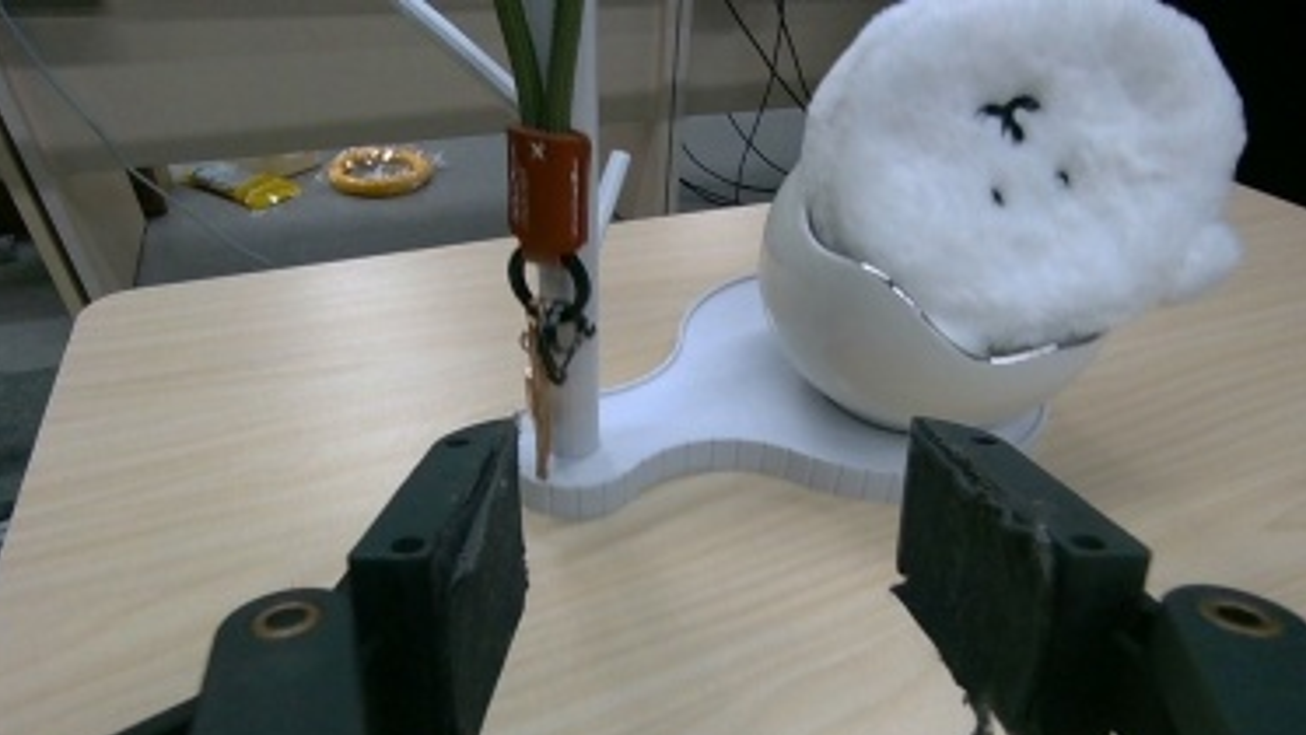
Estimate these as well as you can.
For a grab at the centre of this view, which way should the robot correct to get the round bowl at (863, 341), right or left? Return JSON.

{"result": "right"}

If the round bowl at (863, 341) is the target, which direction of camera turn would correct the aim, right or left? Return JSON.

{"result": "right"}

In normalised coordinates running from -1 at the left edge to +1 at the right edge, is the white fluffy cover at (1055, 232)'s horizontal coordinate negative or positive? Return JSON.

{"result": "positive"}

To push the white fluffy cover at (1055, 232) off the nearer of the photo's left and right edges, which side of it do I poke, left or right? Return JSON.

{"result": "left"}

